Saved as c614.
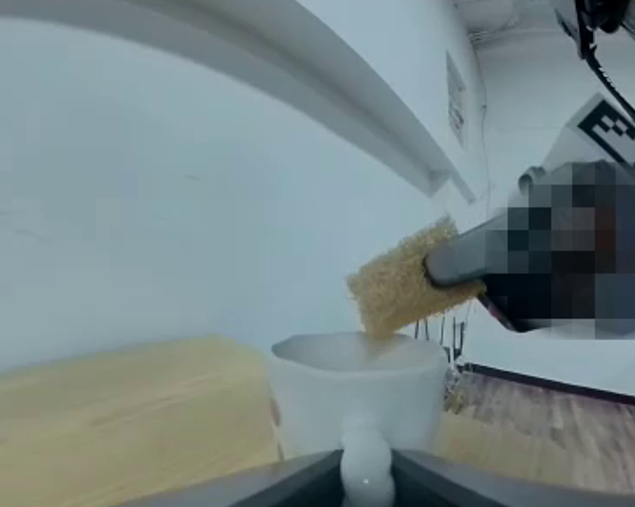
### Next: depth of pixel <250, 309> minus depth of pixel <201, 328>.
Something like 9.1 centimeters.

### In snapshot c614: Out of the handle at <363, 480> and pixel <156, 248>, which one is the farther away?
My answer is pixel <156, 248>.

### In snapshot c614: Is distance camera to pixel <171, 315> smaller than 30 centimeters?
no

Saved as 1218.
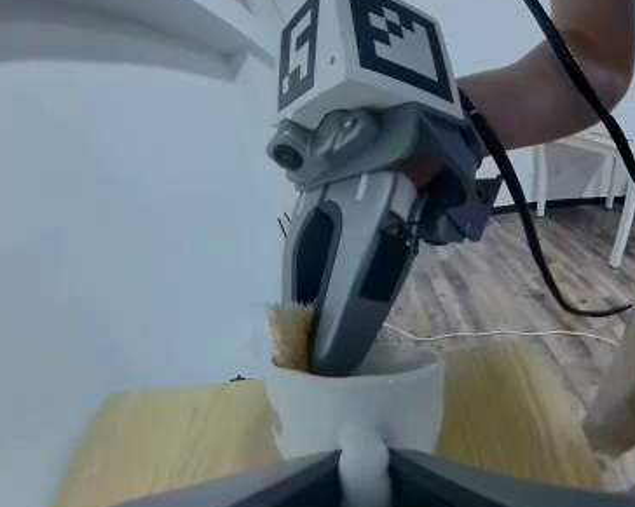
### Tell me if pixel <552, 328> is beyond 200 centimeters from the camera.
no

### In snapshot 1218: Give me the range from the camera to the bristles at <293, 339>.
12.2 centimeters from the camera.

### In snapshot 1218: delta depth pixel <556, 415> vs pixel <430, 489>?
7.6 centimeters behind.

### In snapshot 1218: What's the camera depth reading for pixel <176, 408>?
27.3 centimeters from the camera.

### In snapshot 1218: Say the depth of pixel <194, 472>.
The depth is 18.6 centimeters.

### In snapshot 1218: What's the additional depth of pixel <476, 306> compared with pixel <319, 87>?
Depth difference is 98.0 centimeters.

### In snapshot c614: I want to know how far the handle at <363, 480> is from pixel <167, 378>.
I get 31.9 centimeters.

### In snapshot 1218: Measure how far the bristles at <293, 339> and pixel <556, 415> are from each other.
Looks like 21.0 centimeters.

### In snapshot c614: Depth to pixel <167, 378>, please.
Approximately 29.4 centimeters.

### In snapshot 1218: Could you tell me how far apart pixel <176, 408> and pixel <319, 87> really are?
I'd say 35.1 centimeters.

